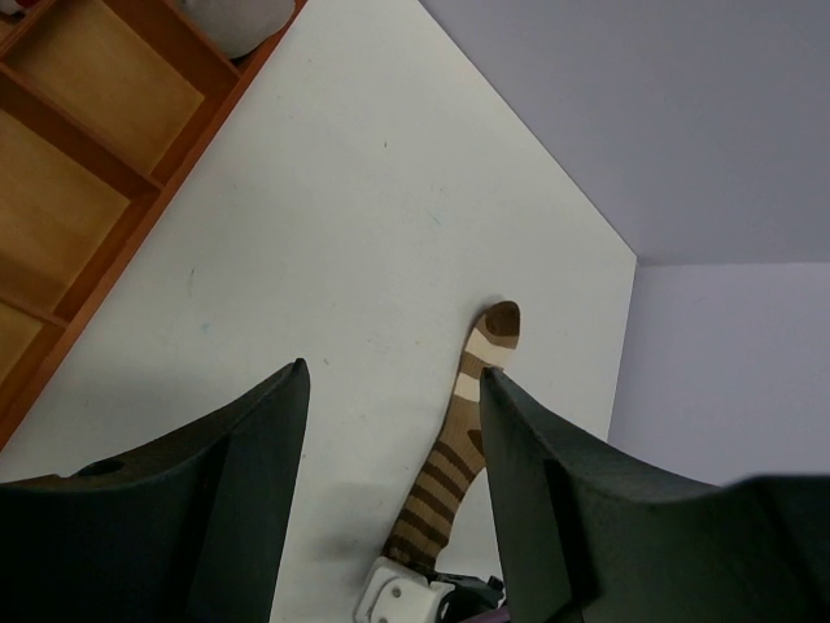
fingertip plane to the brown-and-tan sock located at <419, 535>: 7 centimetres.
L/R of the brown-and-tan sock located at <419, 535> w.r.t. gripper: Right.
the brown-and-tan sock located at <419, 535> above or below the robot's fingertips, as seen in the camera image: Below.
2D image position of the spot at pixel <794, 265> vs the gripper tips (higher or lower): Higher.
